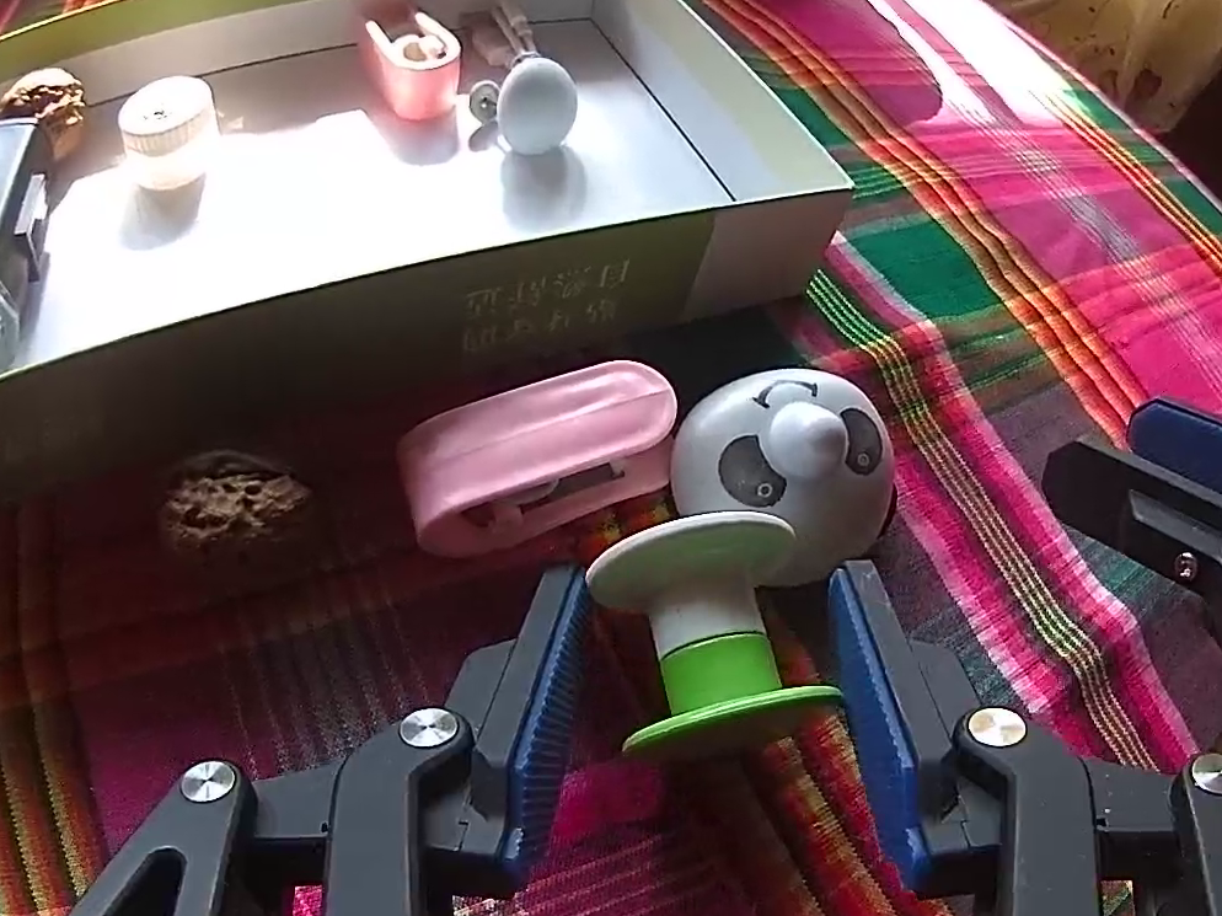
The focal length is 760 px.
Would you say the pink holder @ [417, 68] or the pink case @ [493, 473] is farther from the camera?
pink holder
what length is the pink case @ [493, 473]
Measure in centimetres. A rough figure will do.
5
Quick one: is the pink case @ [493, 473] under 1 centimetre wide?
no
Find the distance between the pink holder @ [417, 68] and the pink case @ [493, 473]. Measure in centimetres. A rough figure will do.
13
